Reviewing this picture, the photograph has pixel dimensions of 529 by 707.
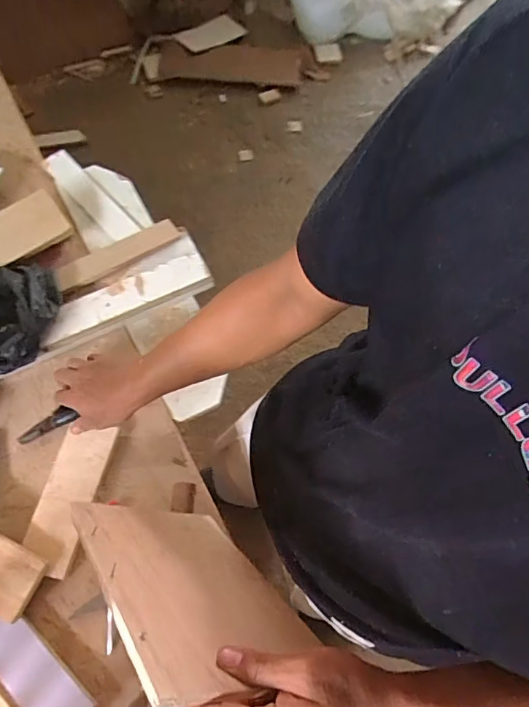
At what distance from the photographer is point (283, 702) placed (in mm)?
310

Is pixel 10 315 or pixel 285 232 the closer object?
pixel 10 315

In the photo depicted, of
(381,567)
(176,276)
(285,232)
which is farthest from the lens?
(285,232)

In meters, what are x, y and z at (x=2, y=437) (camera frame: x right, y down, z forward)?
(-0.380, 0.121, 0.687)

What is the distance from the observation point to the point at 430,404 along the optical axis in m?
0.321

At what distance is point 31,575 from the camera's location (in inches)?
23.12

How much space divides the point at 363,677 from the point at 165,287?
1.945 ft

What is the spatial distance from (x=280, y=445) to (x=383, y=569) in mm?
175

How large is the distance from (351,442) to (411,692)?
18.5 cm

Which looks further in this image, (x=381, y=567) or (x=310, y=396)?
(x=310, y=396)

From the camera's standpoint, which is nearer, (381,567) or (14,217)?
(381,567)

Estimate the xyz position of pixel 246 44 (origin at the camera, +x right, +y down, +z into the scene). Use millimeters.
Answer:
(-86, -1323, 2257)

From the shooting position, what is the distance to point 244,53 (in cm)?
222.8

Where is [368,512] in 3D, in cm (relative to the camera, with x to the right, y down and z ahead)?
(8.1, 12.5, 38.4)

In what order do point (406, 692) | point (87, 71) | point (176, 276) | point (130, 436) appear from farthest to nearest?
point (87, 71), point (176, 276), point (130, 436), point (406, 692)

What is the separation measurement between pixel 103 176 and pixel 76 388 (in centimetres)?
43.2

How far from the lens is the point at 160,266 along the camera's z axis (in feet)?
2.569

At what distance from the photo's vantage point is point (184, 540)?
511 mm

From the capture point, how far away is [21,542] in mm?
622

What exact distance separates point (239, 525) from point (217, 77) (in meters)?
1.789

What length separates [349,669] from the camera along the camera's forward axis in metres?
0.329

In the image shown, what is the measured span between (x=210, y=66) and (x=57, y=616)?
215.0 centimetres

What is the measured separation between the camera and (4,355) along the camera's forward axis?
2.198 feet
